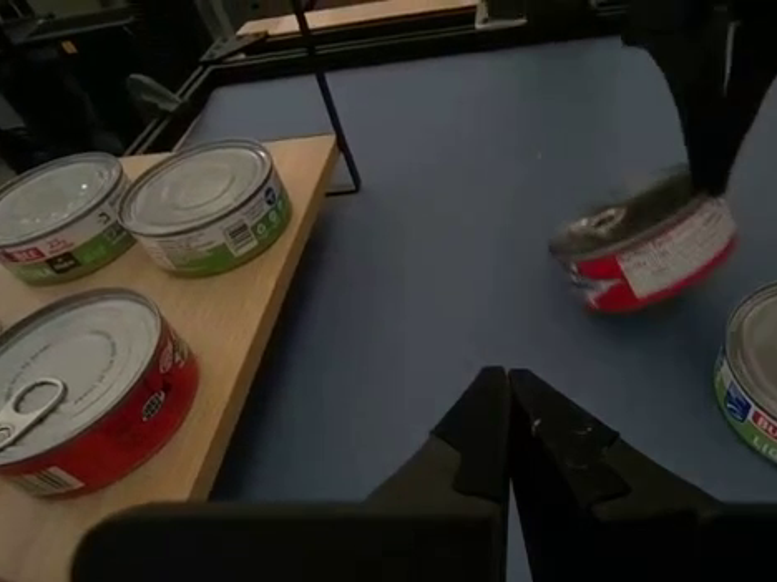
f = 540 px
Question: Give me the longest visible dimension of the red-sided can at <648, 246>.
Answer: The longest measurement of the red-sided can at <648, 246> is around 7.4cm.

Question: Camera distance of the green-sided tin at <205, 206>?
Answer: In this image, the depth of the green-sided tin at <205, 206> is roughly 27.8cm.

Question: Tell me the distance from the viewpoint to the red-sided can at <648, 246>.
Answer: The camera sees the red-sided can at <648, 246> at a depth of 22.9cm.

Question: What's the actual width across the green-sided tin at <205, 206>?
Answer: From the image, the width of the green-sided tin at <205, 206> is estimated at 7.6cm.

